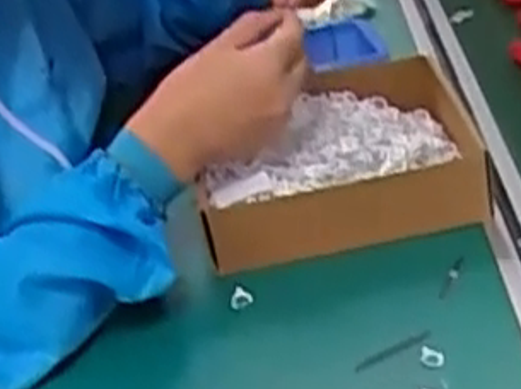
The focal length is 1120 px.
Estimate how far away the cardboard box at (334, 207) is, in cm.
83.9
